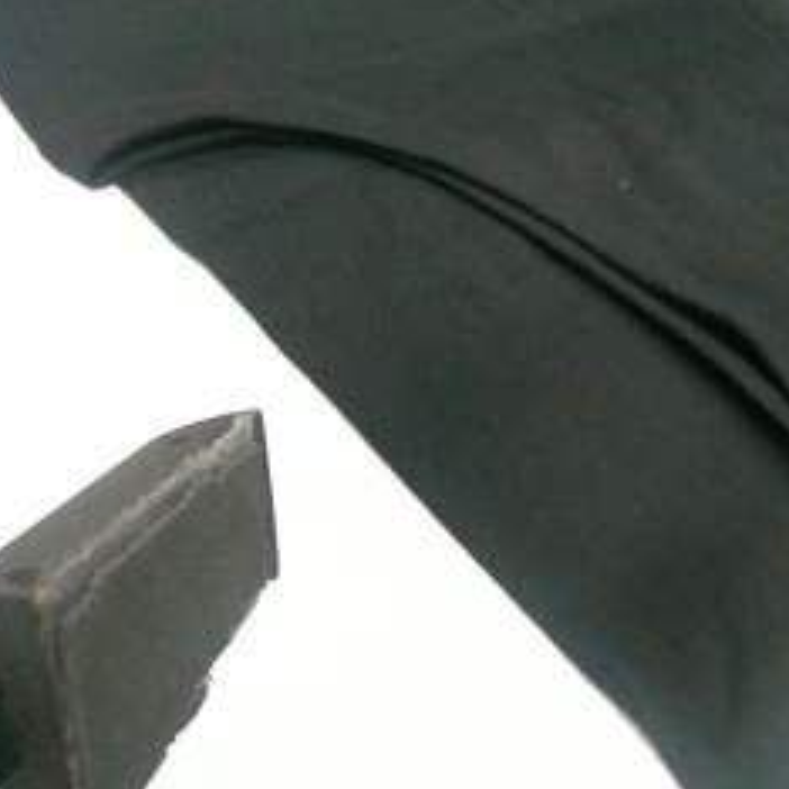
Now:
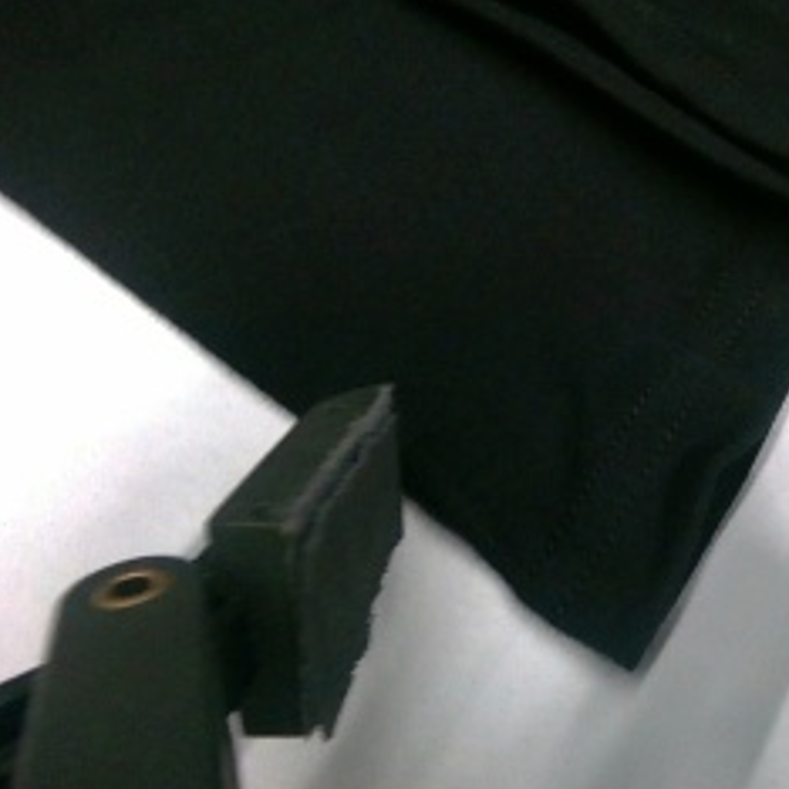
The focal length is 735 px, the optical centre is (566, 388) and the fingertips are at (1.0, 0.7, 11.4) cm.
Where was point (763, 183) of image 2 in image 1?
out of view
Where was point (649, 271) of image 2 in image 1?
out of view
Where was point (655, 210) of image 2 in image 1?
out of view
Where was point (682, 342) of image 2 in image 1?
out of view
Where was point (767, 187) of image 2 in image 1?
out of view
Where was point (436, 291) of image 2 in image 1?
[636, 539]
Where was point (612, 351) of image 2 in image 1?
[764, 613]
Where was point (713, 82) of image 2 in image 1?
out of view
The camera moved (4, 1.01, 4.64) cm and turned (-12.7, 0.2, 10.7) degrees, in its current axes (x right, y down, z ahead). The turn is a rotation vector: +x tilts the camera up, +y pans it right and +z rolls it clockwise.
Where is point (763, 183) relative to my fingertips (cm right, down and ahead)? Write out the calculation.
Match in image 1: out of view, so can't triangulate
Depth: about 12.5 cm
Right of the camera = (x - centre x) * depth / focal length = (763 - 566) * 12.5 / 735 = 3.4 cm
Down from the camera = (y - centre y) * depth / focal length = (183 - 388) * 12.5 / 735 = -3.5 cm
Offset = (right, down, depth) - fingertips = (3.4, -3.5, 12.5) - (1.0, 0.7, 11.4) = (2.4, -4.2, 1.1) cm
Between the fingers? no
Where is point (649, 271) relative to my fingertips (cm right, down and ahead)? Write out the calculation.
Match in image 1: out of view, so can't triangulate
Depth: about 12.6 cm
Right of the camera = (x - centre x) * depth / focal length = (649 - 566) * 12.6 / 735 = 1.4 cm
Down from the camera = (y - centre y) * depth / focal length = (271 - 388) * 12.6 / 735 = -2.0 cm
Offset = (right, down, depth) - fingertips = (1.4, -2.0, 12.6) - (1.0, 0.7, 11.4) = (0.4, -2.7, 1.2) cm
Between the fingers? no
